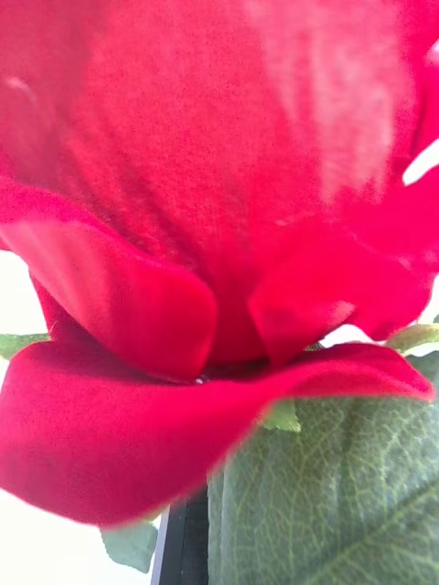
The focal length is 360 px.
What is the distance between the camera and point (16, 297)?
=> 9.5 in
